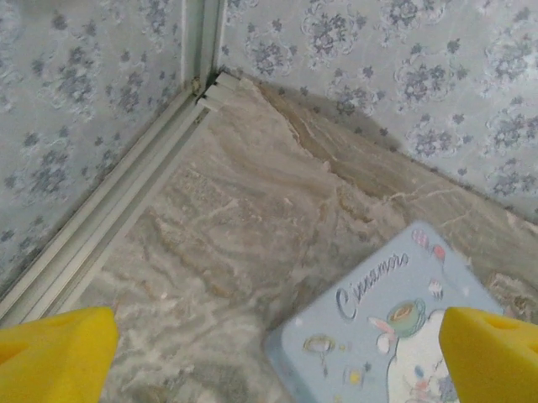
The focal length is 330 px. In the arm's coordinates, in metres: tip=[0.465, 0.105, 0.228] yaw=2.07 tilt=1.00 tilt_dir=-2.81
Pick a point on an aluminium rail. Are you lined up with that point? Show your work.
Aluminium rail: pixel (109, 210)
Going straight down, the gripper lands at: (213, 370)
Gap right in the picture: about -0.112 m
Gap up in the picture: about 0.137 m
Picture right, in the arm's axes = (cos(yaw), sin(yaw)) = (cos(2.07), sin(2.07)) = (-0.479, 0.878)
Picture up, in the arm's axes = (-sin(yaw), cos(yaw)) = (-0.878, -0.479)
Move = gap right * picture right + gap up * picture up = -0.112 * (-0.479, 0.878) + 0.137 * (-0.878, -0.479) = (-0.067, -0.164) m
New position = tip + move = (0.465, 0.105) + (-0.067, -0.164) = (0.398, -0.059) m
Distance to move = sqrt((-0.067)^2 + (-0.164)^2) = 0.177 m
Lined up (within 0.02 m)? 0.177 >= 0.02, so no
